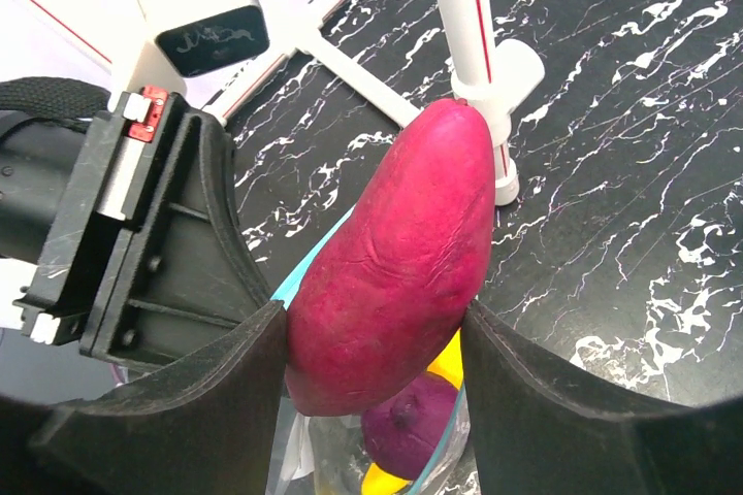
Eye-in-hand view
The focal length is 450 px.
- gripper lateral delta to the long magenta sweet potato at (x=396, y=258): Right by 0.6 cm.
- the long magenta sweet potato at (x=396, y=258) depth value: 11.5 cm.
